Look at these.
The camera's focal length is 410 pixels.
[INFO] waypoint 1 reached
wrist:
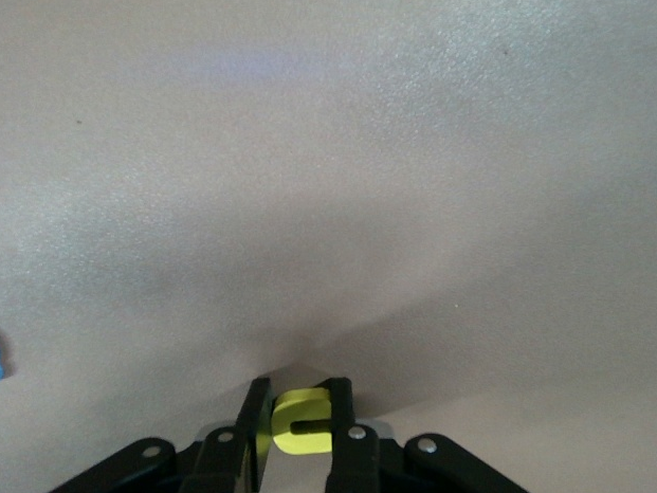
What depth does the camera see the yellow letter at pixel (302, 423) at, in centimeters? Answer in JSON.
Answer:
{"answer_cm": 15.4}
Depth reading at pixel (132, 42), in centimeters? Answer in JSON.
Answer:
{"answer_cm": 13.2}
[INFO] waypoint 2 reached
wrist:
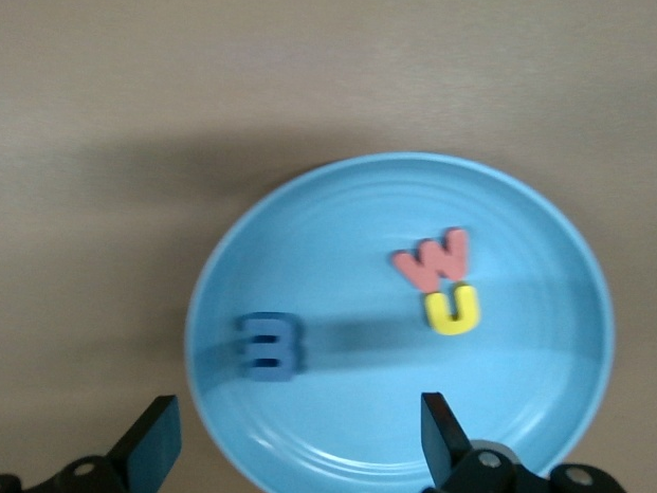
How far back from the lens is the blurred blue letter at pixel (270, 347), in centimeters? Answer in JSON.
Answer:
{"answer_cm": 20.7}
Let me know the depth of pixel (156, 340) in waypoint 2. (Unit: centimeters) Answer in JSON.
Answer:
{"answer_cm": 21.8}
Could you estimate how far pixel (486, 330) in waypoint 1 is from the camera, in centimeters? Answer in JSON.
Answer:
{"answer_cm": 15.1}
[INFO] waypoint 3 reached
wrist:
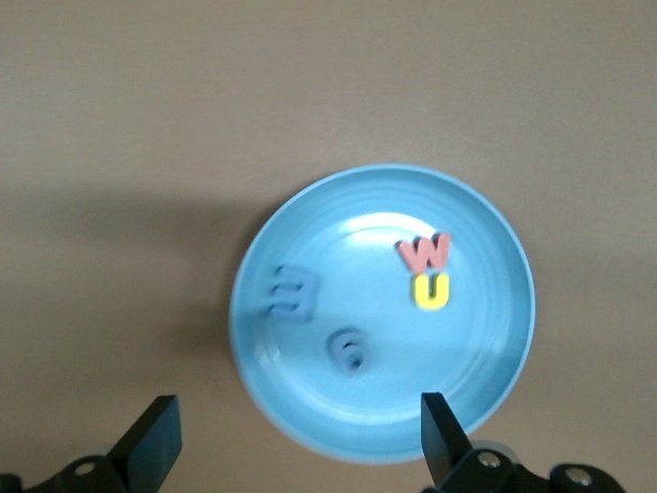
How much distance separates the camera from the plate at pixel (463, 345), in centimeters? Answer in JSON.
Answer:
{"answer_cm": 28.4}
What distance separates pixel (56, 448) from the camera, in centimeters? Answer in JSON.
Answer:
{"answer_cm": 28.0}
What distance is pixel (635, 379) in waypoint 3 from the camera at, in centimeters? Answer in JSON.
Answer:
{"answer_cm": 30.2}
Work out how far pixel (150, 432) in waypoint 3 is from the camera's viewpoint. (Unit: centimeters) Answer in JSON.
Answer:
{"answer_cm": 12.4}
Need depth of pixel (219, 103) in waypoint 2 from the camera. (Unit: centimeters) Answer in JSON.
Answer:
{"answer_cm": 18.6}
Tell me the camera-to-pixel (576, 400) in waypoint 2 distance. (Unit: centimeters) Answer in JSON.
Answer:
{"answer_cm": 19.6}
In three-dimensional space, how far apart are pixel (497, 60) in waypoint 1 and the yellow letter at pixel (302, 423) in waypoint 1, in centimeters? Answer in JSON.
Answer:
{"answer_cm": 14.4}
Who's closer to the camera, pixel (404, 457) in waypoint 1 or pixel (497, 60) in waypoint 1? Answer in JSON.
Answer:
{"answer": "pixel (404, 457) in waypoint 1"}
